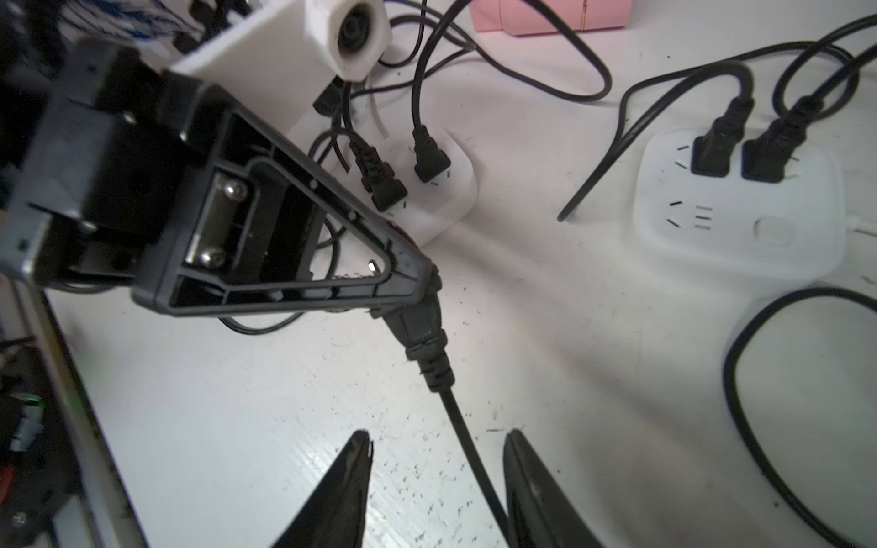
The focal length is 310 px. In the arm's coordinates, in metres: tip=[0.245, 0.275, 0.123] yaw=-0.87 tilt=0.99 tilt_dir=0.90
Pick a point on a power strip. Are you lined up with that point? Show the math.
Power strip: pixel (759, 229)
Going straight down, the gripper lands at: (488, 447)
Error right in the image ~ 0.161 m
Error up in the image ~ 0.101 m
Image right, in the arm's axes = (cos(yaw), sin(yaw)) = (cos(-0.87), sin(-0.87)) = (0.645, -0.764)
Image up, in the arm's axes = (-sin(yaw), cos(yaw)) = (0.764, 0.645)
Move = error right * image right + error up * image up = 0.161 * (0.645, -0.764) + 0.101 * (0.764, 0.645) = (0.181, -0.058) m
Goal = tip + move = (0.245, 0.275) + (0.181, -0.058) = (0.426, 0.217) m
Length of the move = sqrt(0.181**2 + (-0.058)**2) = 0.190 m
Lined up (within 0.02 m)? 0.190 >= 0.02, so no
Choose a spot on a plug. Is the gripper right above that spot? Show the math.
Plug: pixel (420, 332)
Going straight down, the gripper lands at: (488, 447)
Error right in the image ~ -0.005 m
Error up in the image ~ 0.033 m
Image right, in the arm's axes = (cos(yaw), sin(yaw)) = (cos(-0.87), sin(-0.87)) = (0.645, -0.764)
Image up, in the arm's axes = (-sin(yaw), cos(yaw)) = (0.764, 0.645)
Move = error right * image right + error up * image up = -0.005 * (0.645, -0.764) + 0.033 * (0.764, 0.645) = (0.022, 0.025) m
Goal = tip + move = (0.245, 0.275) + (0.022, 0.025) = (0.267, 0.300) m
Length of the move = sqrt(0.022**2 + 0.025**2) = 0.033 m
Lined up (within 0.02 m)? 0.033 >= 0.02, so no
